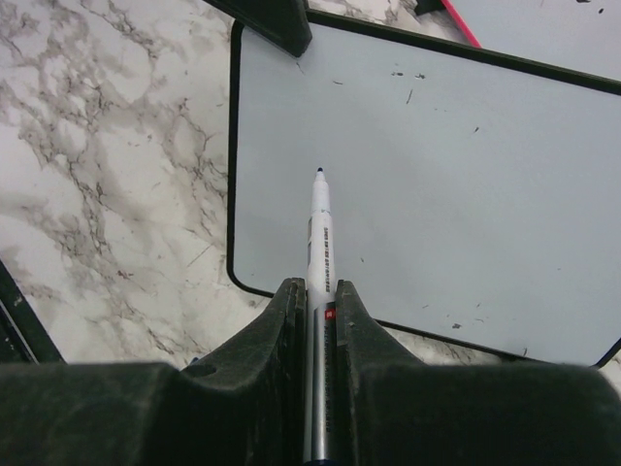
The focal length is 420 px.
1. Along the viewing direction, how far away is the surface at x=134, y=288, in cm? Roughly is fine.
Looks like 38 centimeters.
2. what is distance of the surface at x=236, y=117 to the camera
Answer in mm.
The depth is 255 millimeters.
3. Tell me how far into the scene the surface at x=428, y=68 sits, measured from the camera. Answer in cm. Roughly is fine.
Roughly 21 centimeters.
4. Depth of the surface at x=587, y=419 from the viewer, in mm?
Approximately 34 millimeters.
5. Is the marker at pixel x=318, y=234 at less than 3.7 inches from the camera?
no
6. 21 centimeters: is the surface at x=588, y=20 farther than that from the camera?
yes
